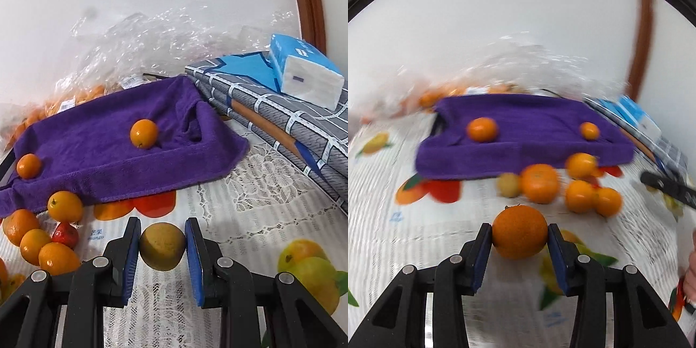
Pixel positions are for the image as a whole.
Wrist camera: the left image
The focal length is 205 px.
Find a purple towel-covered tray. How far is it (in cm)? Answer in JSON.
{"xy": [109, 148], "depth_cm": 26.0}
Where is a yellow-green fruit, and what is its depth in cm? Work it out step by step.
Location: (161, 246)
Opposite edges: (140, 236), (182, 256)
Size in the image = sqrt((182 - 140)^2 + (256 - 236)^2) = 47 px
Real size: about 2.6 cm
Distance from the camera = focal length * real size / size in the image = 205 * 2.6 / 47 = 11.3 cm
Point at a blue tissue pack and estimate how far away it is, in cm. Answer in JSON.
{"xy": [305, 71], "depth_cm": 18.1}
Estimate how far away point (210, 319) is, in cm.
9.9
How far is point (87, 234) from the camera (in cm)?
17.4
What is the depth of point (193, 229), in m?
0.106
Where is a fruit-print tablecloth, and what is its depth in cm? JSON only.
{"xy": [259, 211], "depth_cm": 14.6}
